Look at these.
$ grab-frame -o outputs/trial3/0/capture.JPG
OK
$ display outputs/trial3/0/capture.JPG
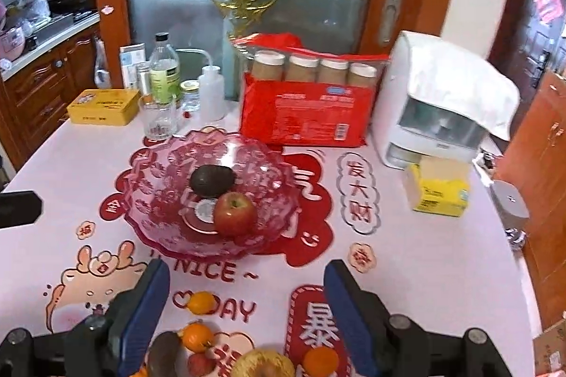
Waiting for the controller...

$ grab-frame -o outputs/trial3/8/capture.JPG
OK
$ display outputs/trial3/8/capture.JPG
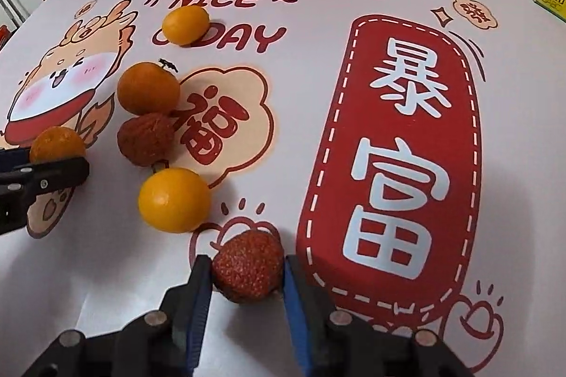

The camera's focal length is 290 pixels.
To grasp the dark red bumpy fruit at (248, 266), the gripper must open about 0.028 meters.
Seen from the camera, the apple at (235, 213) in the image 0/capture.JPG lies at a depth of 0.410 meters.
